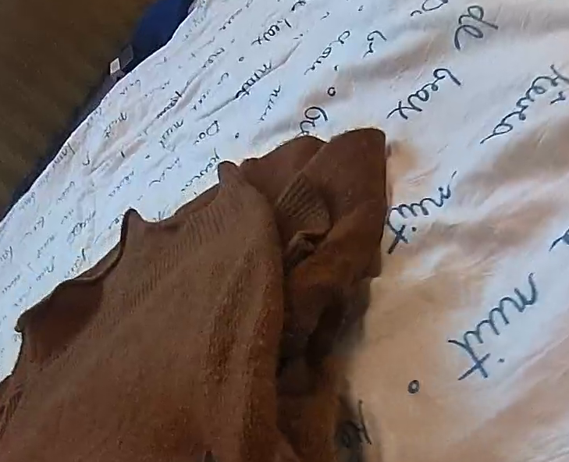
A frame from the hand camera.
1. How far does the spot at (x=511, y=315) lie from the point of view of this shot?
The distance from the camera to the spot at (x=511, y=315) is 15.5 centimetres.
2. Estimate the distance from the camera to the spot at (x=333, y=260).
From the lens, the spot at (x=333, y=260) is about 19.7 centimetres away.
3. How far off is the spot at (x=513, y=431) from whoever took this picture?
The spot at (x=513, y=431) lies at roughly 13.2 centimetres from the camera.
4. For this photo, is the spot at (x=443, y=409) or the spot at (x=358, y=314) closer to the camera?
In this photo, of the spot at (x=443, y=409) and the spot at (x=358, y=314), the one closer to the camera is the spot at (x=443, y=409).
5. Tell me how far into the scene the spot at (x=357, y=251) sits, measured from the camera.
Measured from the camera, the spot at (x=357, y=251) is 20.1 centimetres away.
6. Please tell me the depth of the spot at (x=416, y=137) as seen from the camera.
The photo places the spot at (x=416, y=137) at a depth of 24.1 centimetres.
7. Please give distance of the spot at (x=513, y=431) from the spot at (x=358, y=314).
The real-world distance between the spot at (x=513, y=431) and the spot at (x=358, y=314) is approximately 7.2 centimetres.
